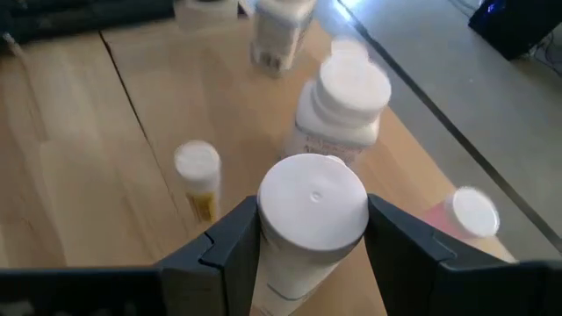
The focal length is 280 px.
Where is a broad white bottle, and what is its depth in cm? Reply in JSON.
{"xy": [345, 111], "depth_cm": 13.8}
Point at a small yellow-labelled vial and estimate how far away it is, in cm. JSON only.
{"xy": [198, 178], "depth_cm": 11.9}
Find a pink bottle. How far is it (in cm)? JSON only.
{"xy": [461, 219], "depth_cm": 14.3}
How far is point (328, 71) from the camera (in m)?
0.137
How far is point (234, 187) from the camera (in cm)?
19.4
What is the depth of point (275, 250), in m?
0.095
